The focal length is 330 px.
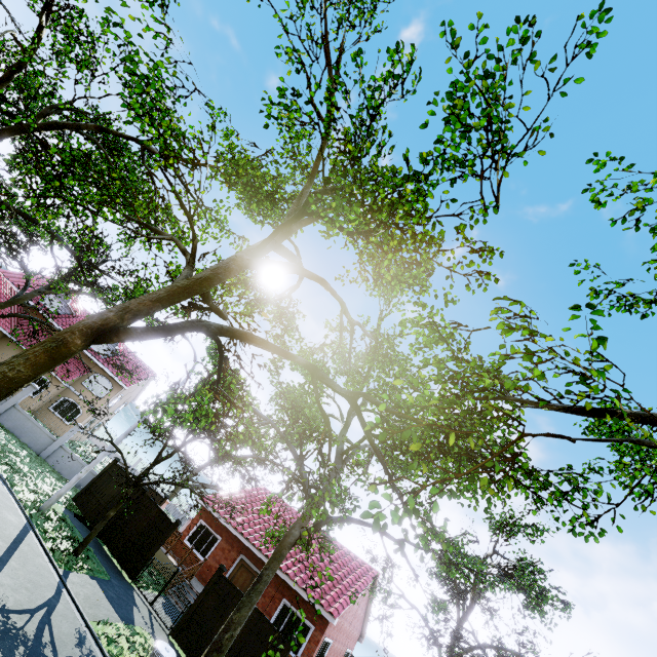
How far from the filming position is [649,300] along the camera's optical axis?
22.7 feet

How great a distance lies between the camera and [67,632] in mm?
8359

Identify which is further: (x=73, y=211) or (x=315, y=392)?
(x=73, y=211)

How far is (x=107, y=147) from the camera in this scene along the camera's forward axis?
46.4 feet

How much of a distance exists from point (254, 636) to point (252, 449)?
6642 millimetres

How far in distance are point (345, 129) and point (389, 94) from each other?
1.95m

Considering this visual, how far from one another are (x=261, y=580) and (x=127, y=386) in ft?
88.0

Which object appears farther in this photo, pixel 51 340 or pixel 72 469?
pixel 72 469

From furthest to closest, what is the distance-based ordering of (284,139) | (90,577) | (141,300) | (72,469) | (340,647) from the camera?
(72,469)
(340,647)
(90,577)
(284,139)
(141,300)

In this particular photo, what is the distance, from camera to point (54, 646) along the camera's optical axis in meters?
7.64

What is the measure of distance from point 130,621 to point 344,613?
1128 cm

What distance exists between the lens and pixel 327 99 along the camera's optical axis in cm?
726

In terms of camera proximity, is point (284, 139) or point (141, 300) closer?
point (141, 300)

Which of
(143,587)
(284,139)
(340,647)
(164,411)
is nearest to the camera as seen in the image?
(164,411)

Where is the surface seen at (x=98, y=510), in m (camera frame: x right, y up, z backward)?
(-11.36, -8.98, -16.19)

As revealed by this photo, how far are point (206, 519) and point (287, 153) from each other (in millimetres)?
21017

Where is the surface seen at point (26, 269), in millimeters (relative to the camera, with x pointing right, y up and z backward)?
(-20865, 4074, -22672)

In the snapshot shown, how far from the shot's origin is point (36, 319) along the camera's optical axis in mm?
19922

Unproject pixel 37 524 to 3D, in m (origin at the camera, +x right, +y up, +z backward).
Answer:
(-10.87, -7.30, -12.27)

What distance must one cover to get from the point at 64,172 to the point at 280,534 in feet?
53.5

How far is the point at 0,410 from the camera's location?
19.7m

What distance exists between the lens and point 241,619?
999 centimetres

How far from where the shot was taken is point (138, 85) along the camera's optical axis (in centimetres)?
593
